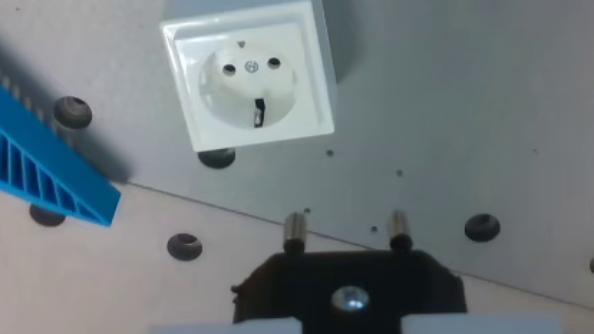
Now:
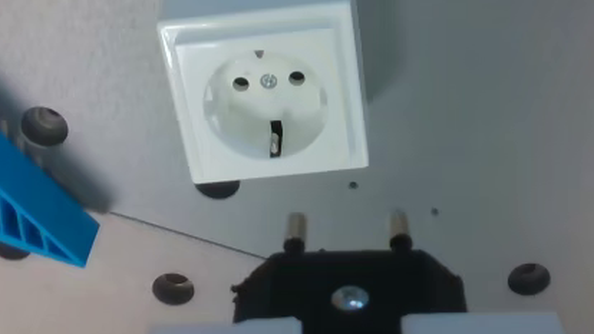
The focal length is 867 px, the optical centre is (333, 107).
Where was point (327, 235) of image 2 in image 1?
[312, 196]
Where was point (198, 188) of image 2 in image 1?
[201, 159]
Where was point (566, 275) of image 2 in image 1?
[513, 222]
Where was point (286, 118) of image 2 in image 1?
[267, 96]
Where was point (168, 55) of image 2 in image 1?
[170, 48]
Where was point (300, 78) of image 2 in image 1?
[276, 63]
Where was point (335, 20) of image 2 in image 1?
[300, 16]
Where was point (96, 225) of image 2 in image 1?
[118, 194]
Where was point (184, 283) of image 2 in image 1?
[193, 242]
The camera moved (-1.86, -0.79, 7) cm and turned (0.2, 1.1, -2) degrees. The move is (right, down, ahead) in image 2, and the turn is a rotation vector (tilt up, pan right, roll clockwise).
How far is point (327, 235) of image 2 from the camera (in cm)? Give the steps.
In image 1: (312, 196)
Lens distortion: small
Corrected for the turn = (312, 196) rotated by (-0.2, -1.1, 2) degrees = (292, 198)
Shift in y = 198 − 235 = -37 px
Pixels from centre = 198 − 107 = 91 px
Depth = (focal length × move down − pixels from centre × move ahead) / shift = (867 × (-0.79) − 91 × 7) / (-37) = (-684.93 − 637) / (-37) = -1321.93 / (-37) = 35.7 cm
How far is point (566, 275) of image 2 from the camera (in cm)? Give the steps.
In image 1: (513, 222)
Lens distortion: small
Corrected for the turn = (513, 222) rotated by (-0.2, -1.1, 2) degrees = (492, 231)
Shift in x = 492 − 566 = -74 px
Pixels from centre = 492 − 333 = 159 px
Depth = (focal length × move right − pixels from centre × move ahead) / shift = (867 × (-1.86) − 159 × 7) / (-74) = (-1612.62 − 1113) / (-74) = -2725.62 / (-74) = 36.8 cm
